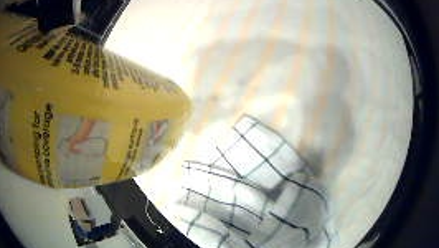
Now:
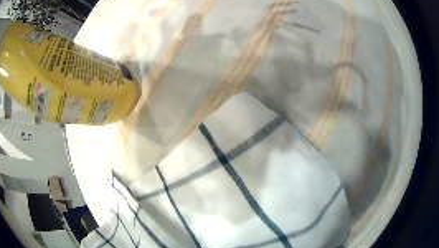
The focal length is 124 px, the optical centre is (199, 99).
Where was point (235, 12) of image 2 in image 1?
[240, 79]
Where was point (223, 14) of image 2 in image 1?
[235, 80]
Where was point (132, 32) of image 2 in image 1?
[182, 84]
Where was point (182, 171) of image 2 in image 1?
[230, 145]
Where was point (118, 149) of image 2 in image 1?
[191, 148]
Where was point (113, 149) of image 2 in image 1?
[186, 149]
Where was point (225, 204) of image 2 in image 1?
[246, 151]
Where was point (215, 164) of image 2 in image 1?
[241, 139]
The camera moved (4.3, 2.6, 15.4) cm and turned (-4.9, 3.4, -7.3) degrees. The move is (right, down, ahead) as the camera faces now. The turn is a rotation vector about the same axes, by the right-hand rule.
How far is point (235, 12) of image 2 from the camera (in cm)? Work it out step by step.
Same point in image 1: (240, 79)
Lens distortion: too large to triangulate
Depth by eye ≈ 9.6 cm
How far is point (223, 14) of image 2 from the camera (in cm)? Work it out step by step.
Same point in image 1: (235, 80)
Lens distortion: too large to triangulate
Depth by eye ≈ 9.9 cm
